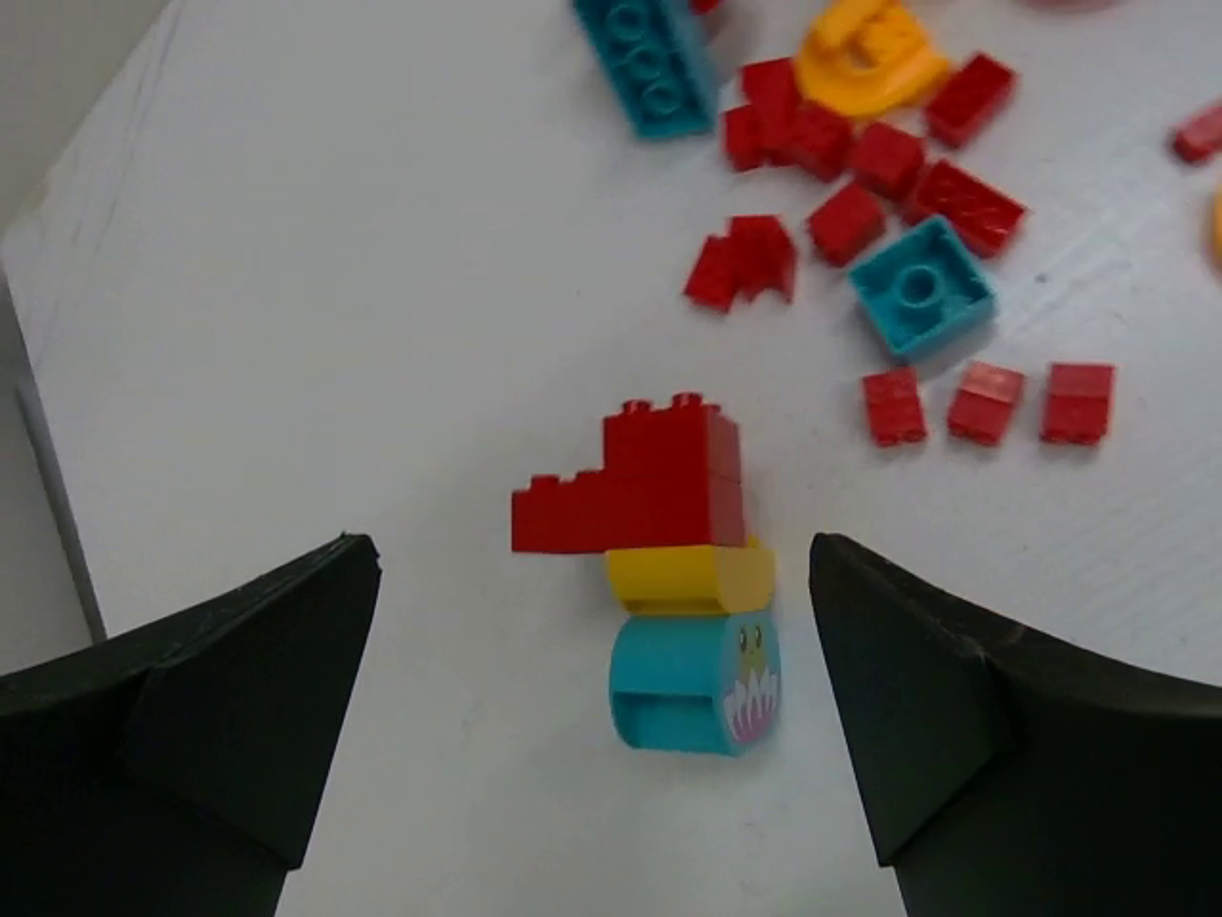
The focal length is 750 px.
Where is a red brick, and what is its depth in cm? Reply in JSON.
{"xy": [640, 488], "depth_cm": 20.7}
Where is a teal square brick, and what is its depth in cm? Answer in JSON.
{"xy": [921, 287], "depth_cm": 22.3}
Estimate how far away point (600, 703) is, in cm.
27.3
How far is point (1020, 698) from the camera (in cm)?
7.2
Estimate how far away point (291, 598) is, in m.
0.114
